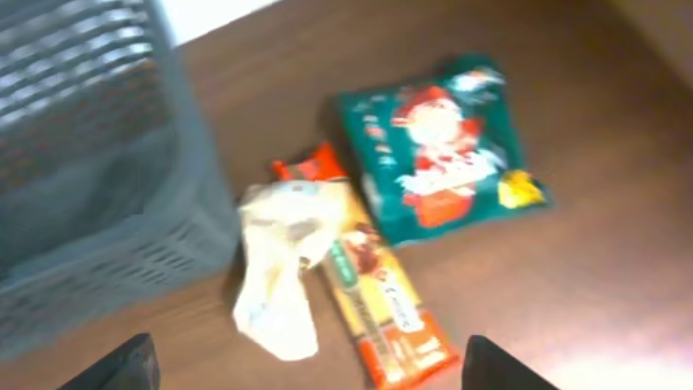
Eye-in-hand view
Camera-to-long orange packet located at column 385, row 308 range? -> Close to 49.0 centimeters.
The point at column 115, row 6 and the cream pouch located at column 282, row 259: distance? -> roughly 33.0 centimeters
Compare the point at column 73, row 189 with the point at column 115, row 6: which one is closer to the camera? -> The nearer one is the point at column 115, row 6.
What's the depth to the cream pouch located at column 282, row 259? -> 49.2 centimeters, roughly.
